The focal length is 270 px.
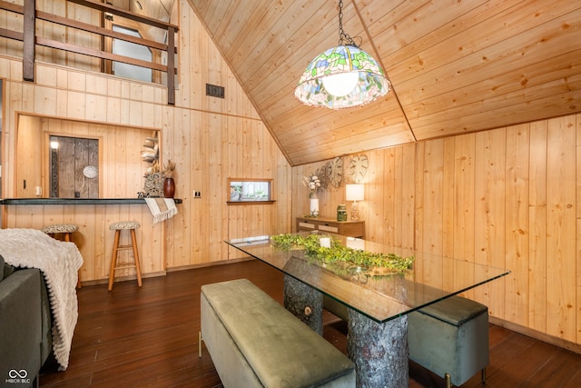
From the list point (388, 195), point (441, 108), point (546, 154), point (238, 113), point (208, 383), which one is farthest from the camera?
point (238, 113)

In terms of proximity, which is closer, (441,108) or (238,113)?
(441,108)

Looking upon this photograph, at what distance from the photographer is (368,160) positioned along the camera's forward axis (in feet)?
12.8

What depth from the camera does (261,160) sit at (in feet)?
16.6

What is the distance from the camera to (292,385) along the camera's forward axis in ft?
3.24

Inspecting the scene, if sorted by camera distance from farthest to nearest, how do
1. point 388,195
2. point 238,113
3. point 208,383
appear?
point 238,113
point 388,195
point 208,383

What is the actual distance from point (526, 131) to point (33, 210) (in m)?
5.19

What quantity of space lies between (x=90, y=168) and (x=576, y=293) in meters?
6.56

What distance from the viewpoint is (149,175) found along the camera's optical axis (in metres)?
3.96

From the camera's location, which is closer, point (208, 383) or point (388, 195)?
point (208, 383)

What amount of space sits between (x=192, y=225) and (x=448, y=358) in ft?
12.4

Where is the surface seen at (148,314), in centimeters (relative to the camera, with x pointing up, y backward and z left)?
(-120, -267, 141)

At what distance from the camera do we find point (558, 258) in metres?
2.18

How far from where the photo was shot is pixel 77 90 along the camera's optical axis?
3.50m

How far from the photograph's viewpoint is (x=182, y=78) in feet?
14.0

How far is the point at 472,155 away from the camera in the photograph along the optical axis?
271cm

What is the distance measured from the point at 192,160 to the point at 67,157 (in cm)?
228

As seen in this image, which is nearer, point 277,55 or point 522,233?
point 522,233

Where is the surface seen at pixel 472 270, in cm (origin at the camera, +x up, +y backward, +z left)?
(-47, -167, -113)

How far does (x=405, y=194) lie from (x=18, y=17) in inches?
218

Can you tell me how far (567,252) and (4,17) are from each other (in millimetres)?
6659

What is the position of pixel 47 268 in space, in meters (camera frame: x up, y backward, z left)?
(-0.44, -1.58, 1.43)

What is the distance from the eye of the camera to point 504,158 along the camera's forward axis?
8.16 feet
